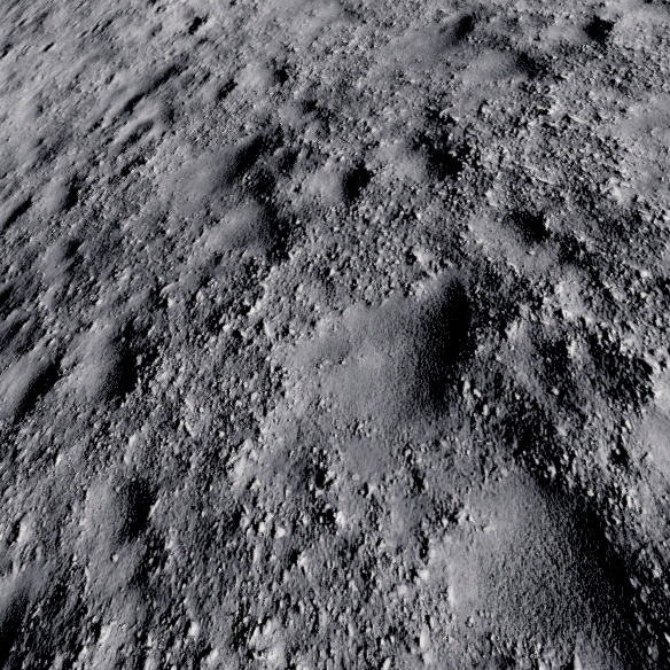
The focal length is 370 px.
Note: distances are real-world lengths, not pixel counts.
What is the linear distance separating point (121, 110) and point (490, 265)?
7783mm

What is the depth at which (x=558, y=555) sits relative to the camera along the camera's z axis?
211cm

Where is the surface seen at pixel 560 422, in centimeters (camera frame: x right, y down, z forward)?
(150, 58, 248)

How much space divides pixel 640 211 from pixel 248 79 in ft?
21.3

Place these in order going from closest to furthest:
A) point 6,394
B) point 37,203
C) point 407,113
1. point 6,394
2. point 407,113
3. point 37,203

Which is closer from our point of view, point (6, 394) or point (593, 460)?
point (593, 460)

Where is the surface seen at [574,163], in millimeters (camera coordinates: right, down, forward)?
(2426, -1746, 3733)

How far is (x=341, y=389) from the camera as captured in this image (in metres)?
2.98

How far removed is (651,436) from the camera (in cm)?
232

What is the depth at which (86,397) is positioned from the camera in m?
3.57

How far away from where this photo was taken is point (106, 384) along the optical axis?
3.59 metres

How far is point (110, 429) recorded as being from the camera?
3.29m

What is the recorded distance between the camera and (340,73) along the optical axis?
6.04 m

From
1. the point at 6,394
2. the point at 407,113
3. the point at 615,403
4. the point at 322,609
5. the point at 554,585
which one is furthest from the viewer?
the point at 407,113

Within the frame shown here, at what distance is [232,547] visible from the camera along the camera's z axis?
253 centimetres

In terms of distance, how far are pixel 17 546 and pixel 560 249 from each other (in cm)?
510

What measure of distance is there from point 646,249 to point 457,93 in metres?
3.27

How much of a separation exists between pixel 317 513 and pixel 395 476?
588 millimetres

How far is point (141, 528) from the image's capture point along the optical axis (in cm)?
275

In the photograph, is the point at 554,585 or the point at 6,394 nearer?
the point at 554,585

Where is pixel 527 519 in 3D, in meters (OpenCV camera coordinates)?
(1.15, 1.10, 2.23)

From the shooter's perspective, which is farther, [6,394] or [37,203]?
[37,203]

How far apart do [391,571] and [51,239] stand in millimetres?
6332
